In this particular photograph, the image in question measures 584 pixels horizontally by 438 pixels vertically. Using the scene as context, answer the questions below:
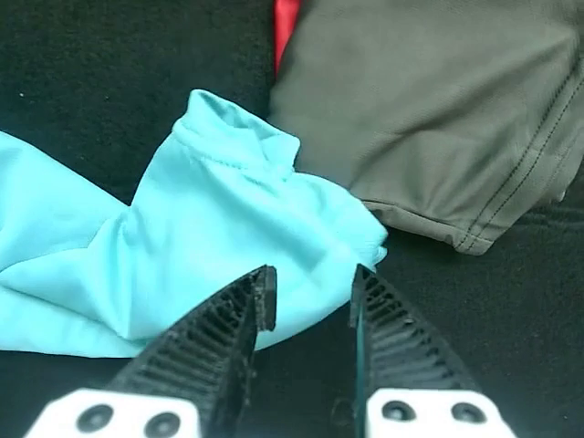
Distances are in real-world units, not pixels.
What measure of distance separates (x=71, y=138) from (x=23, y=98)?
0.118 feet

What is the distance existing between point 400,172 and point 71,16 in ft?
0.689

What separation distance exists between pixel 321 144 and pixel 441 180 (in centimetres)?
6.8

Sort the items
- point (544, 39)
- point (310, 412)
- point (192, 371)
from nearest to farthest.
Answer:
1. point (192, 371)
2. point (544, 39)
3. point (310, 412)

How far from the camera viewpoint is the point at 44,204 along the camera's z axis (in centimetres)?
23.4

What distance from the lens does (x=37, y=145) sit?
24.6 cm

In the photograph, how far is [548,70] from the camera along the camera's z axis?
213 millimetres

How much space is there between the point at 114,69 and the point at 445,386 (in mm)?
243

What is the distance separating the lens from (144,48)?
0.248m

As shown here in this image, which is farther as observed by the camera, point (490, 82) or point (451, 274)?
point (451, 274)

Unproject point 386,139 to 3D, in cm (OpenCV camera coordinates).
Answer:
(5.1, -3.8, 21.5)

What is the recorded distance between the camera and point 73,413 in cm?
7.3

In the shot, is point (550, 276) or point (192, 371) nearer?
point (192, 371)

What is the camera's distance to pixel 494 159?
0.222 metres

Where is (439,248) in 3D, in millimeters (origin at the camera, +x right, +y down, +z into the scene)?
(97, 23, 267)

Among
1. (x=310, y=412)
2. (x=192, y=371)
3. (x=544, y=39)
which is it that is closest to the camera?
(x=192, y=371)

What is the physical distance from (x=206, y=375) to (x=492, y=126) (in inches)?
7.75

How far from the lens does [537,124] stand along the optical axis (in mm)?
219

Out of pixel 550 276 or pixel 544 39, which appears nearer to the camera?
pixel 544 39

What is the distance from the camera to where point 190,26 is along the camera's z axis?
249mm

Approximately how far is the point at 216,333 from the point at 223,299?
1.4cm

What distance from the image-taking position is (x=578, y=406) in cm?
27.7

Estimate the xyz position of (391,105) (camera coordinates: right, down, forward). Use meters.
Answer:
(0.053, -0.055, 0.213)
